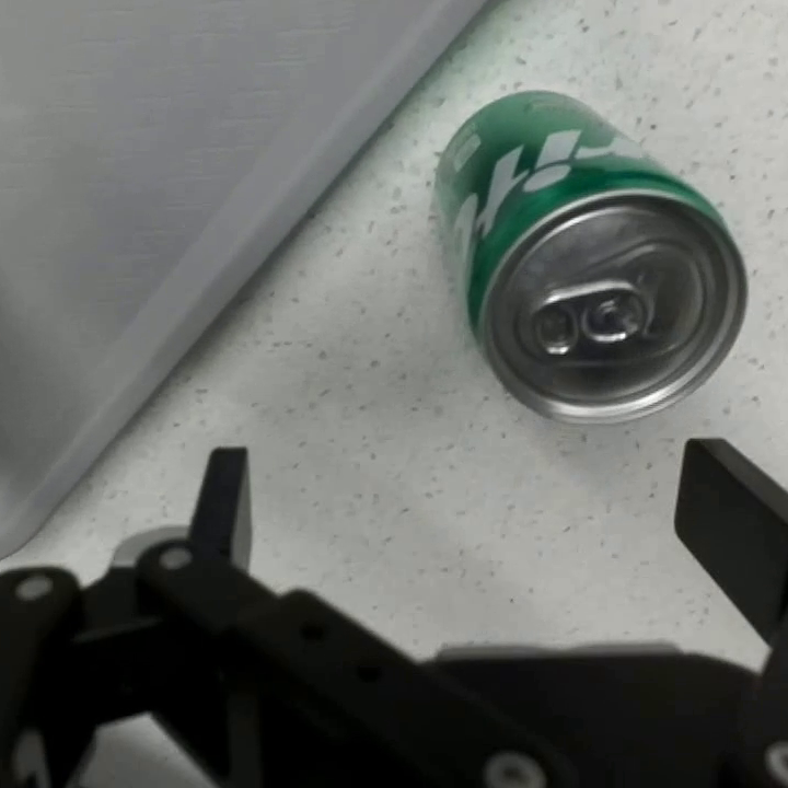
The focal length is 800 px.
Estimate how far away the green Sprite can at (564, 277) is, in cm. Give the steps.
Actual size ≈ 5.3 cm
Edges: (494, 369), (655, 162)
Apparent size = sqrt((655 - 494)^2 + (369 - 162)^2) = 262 px
Distance from the camera = focal length * actual size / apparent size = 800 * 5.3 / 262 = 16.2 cm
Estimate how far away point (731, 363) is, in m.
0.285
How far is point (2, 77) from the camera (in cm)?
24.7
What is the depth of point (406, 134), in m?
0.251
